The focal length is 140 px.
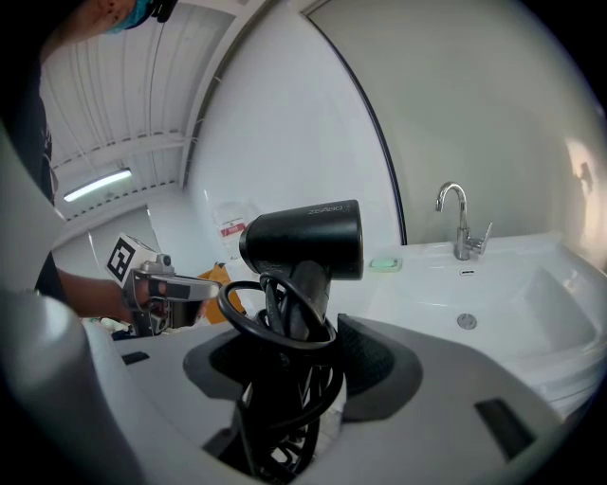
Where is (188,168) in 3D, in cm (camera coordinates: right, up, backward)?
(-213.2, 135.6, -203.1)

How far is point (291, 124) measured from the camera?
63.1cm

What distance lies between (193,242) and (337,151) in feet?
10.669

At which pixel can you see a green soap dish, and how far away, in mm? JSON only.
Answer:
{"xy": [385, 263], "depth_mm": 501}

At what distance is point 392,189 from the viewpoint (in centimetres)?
55.4

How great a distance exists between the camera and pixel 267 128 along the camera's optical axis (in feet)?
2.396

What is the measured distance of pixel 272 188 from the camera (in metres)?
0.882

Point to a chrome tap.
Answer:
(463, 226)

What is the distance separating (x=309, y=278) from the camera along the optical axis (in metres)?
0.104

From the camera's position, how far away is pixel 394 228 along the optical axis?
0.525m

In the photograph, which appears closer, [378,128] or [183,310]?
[183,310]

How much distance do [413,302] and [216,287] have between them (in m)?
0.509

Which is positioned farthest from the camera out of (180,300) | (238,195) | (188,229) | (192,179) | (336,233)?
(188,229)

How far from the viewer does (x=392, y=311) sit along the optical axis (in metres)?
0.348

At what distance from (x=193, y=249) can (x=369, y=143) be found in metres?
3.399

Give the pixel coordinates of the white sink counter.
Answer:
(531, 283)

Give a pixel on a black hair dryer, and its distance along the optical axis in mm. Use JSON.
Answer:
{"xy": [304, 241], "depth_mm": 115}

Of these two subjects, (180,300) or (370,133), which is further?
(370,133)

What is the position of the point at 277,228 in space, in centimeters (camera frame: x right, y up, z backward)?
(-2.3, 1.1, -12.2)

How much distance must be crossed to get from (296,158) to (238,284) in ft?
2.488

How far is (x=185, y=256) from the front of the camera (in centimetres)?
248.5
